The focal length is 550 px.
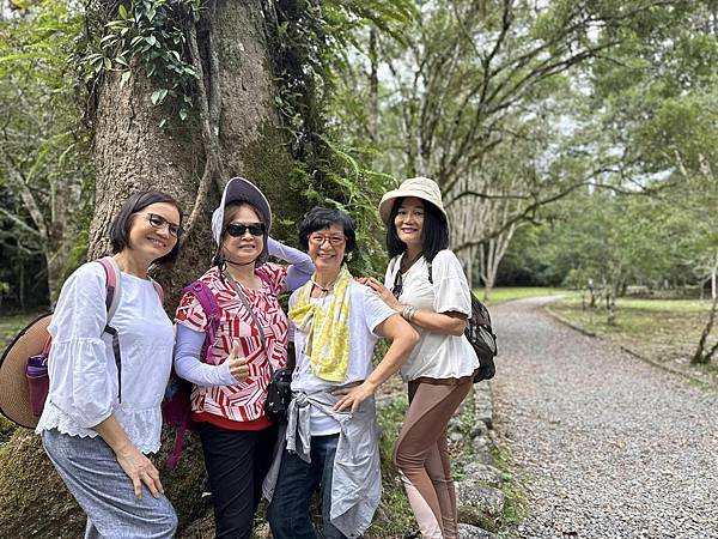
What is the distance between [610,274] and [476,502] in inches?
721

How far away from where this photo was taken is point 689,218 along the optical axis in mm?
11812

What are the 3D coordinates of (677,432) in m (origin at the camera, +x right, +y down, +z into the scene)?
(4.04, 2.07, 7.00)

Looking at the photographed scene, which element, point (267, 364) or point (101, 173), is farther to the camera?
point (101, 173)

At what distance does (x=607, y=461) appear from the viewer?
5887mm

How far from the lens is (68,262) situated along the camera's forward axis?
4.67 m

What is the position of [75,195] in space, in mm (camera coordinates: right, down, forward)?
(-5268, -1370, 10281)

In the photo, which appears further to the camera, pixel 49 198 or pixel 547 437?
pixel 49 198

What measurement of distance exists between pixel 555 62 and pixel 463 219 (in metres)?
13.0

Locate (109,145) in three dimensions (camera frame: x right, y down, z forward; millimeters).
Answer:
(-1554, -771, 3439)

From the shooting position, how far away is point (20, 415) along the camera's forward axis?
2.27 meters

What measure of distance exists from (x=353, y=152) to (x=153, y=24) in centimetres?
179

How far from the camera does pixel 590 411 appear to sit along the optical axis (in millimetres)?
8164

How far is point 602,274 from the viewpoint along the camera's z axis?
20719 millimetres

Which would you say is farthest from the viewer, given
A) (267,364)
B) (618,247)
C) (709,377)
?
(618,247)

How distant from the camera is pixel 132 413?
2033 millimetres

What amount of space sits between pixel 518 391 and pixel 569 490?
187 inches

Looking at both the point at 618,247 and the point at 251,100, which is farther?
the point at 618,247

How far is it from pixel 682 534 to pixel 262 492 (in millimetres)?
3385

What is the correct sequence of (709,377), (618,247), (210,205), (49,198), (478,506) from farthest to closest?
(618,247)
(49,198)
(709,377)
(478,506)
(210,205)

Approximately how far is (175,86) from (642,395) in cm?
883

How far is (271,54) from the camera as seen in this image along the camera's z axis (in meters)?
3.91

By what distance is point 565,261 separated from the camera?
107 feet
